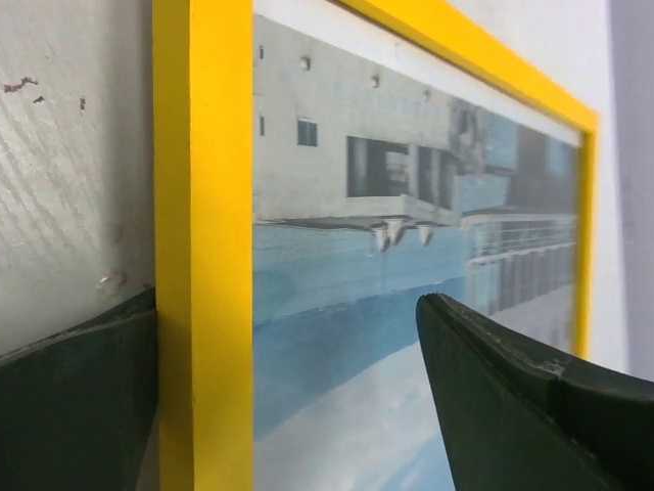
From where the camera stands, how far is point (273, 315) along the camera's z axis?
165 millimetres

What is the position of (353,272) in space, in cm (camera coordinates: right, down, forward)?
(1.1, 1.2, 19.7)

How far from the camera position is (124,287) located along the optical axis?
0.140m

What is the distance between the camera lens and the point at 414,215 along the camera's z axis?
0.230 m

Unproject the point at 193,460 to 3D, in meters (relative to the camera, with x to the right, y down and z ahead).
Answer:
(-0.037, 0.060, 0.122)

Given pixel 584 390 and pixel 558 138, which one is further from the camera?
pixel 558 138

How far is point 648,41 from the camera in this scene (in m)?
0.526

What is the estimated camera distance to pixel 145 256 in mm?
144

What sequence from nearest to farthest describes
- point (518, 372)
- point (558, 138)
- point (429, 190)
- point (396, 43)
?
1. point (518, 372)
2. point (396, 43)
3. point (429, 190)
4. point (558, 138)

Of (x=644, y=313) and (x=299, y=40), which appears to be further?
(x=644, y=313)

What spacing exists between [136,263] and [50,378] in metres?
0.070

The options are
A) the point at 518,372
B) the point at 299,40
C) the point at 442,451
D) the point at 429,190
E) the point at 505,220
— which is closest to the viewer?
the point at 518,372

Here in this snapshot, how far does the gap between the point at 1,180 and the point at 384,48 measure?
164 millimetres

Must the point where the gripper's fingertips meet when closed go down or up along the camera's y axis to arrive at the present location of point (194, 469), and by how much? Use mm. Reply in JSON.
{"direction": "down", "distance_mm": 44}

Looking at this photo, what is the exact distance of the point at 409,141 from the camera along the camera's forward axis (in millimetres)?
224

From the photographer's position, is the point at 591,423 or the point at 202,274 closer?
the point at 591,423

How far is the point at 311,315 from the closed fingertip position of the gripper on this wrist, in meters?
0.032

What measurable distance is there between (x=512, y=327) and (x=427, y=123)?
17.2 cm

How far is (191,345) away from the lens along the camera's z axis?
0.121m

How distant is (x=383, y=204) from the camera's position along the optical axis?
0.210 m

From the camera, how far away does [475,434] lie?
0.103 metres

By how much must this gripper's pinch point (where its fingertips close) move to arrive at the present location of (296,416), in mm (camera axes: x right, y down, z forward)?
(-1, 50, 26)

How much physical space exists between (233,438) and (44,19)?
13.4 cm

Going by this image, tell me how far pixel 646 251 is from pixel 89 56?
0.699 meters

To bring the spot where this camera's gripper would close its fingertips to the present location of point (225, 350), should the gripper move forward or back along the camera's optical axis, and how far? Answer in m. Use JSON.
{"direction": "back", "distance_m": 0.019}

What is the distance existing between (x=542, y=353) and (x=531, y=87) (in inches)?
11.20

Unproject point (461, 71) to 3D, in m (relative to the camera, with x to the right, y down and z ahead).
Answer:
(0.077, -0.101, 0.259)
